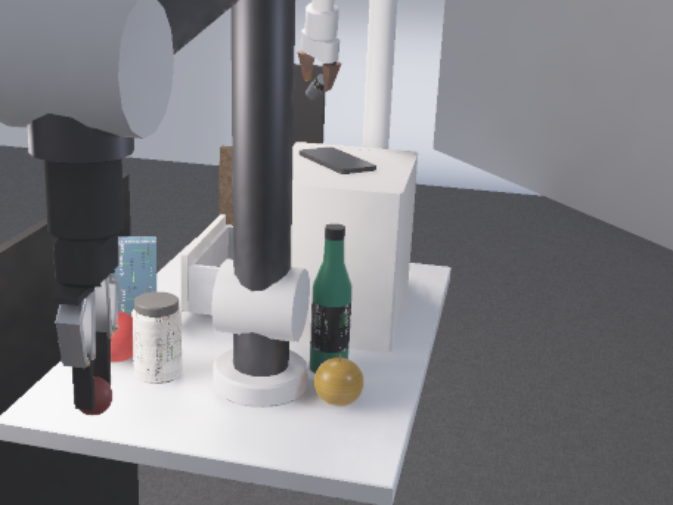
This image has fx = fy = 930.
For this photo, is the jar at <157, 337> or the phone at <337, 160> closer to the camera?
jar
For this photo, is the bottle at <331, 301> or point <400, 330> closer to the camera?
bottle at <331, 301>
For this photo, is point <340, 307> or point <238, 25> closer to the camera?
point <238, 25>
For this photo, is point <372, 225> or point <67, 87> closer to the camera?
point <67, 87>
